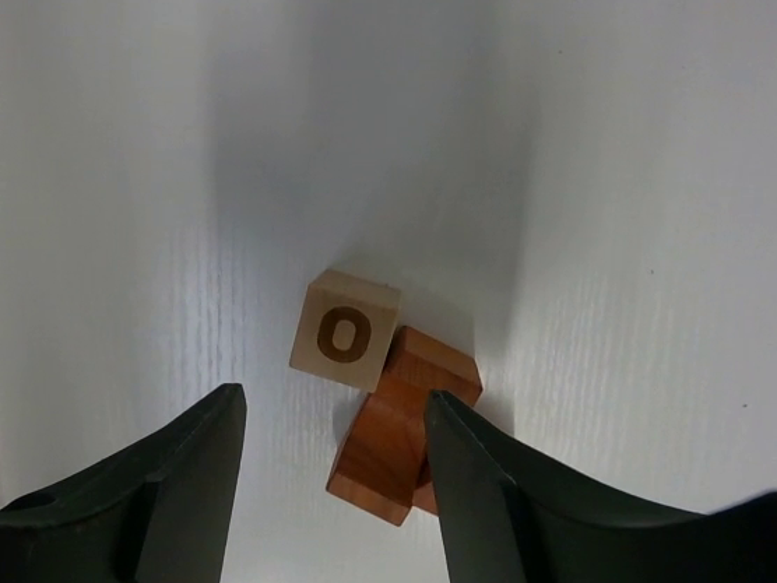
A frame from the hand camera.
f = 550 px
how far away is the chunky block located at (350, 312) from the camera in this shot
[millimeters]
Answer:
174mm
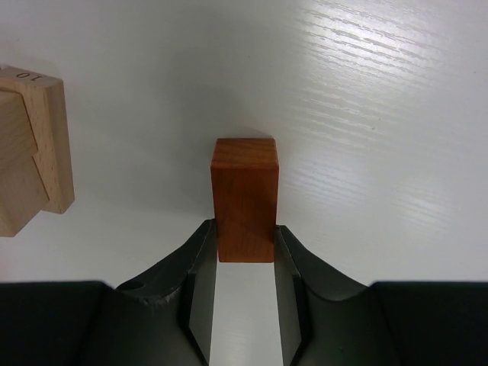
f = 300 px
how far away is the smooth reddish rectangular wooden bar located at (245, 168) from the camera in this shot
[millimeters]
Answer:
129mm
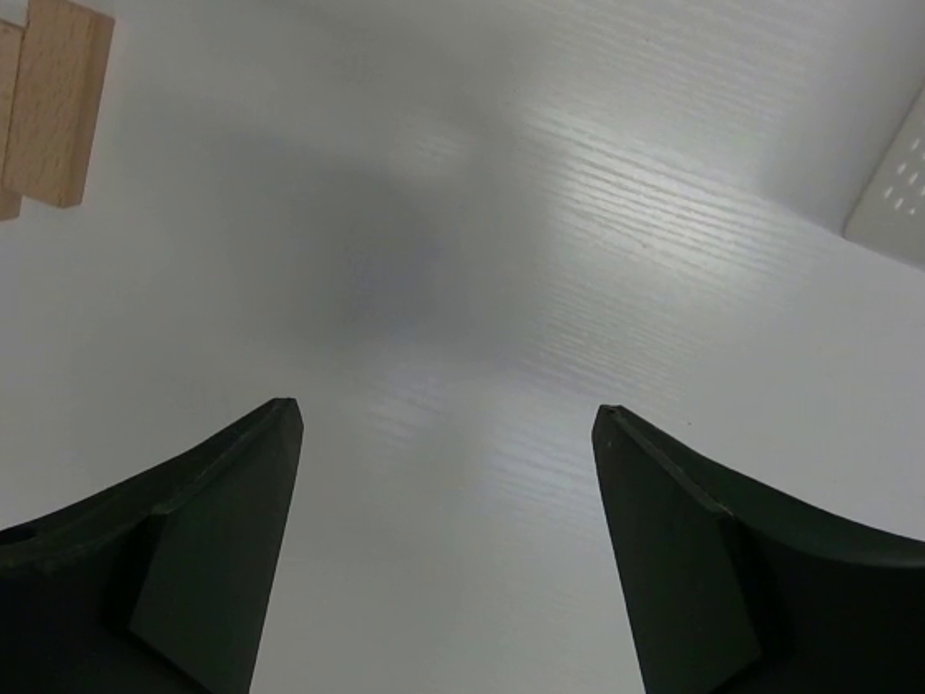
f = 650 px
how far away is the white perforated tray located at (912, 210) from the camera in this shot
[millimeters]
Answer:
240mm
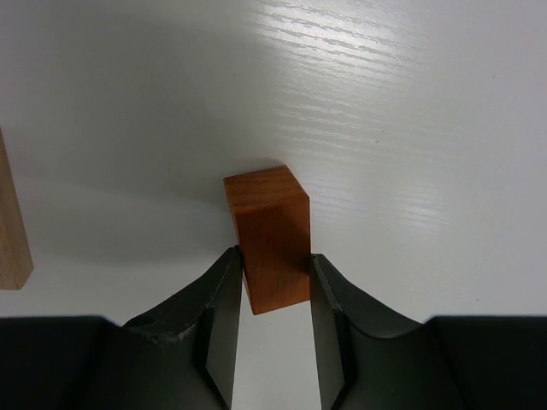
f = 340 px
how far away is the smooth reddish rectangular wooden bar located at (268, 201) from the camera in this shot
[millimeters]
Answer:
128mm
